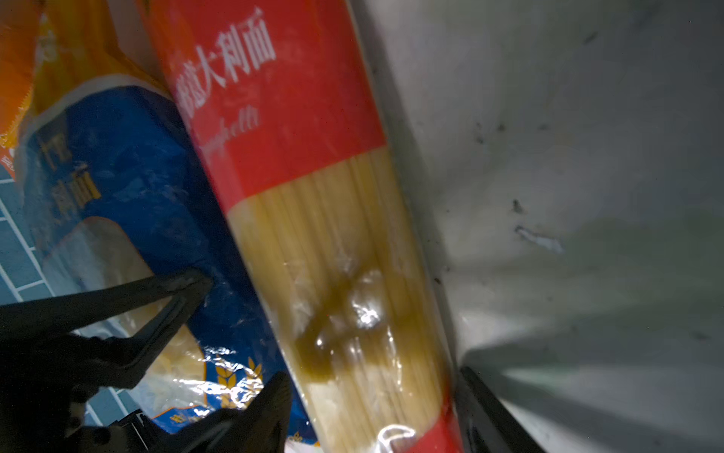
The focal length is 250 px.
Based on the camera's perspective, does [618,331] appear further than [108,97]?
No

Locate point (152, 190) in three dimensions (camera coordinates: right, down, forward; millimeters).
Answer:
(-102, -20, 120)

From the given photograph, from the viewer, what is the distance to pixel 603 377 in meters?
0.070

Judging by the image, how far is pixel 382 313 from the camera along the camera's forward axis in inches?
2.96

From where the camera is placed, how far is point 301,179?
6.9 cm

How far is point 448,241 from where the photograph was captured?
82 millimetres

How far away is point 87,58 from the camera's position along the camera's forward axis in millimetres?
110

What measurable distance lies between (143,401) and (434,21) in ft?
0.905

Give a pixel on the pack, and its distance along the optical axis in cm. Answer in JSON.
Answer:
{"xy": [313, 157], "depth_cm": 6.8}

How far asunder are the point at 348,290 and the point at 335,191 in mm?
27

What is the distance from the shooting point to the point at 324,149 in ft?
0.223

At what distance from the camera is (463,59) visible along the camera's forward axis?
6.3 cm

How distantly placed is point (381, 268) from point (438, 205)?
0.026m

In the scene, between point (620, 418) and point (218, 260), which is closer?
point (620, 418)

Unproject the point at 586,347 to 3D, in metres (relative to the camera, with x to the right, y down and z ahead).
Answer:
(0.060, 0.028, 0.070)

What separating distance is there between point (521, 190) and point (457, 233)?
21mm

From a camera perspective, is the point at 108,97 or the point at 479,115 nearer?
the point at 479,115

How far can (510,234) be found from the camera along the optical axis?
2.80 inches
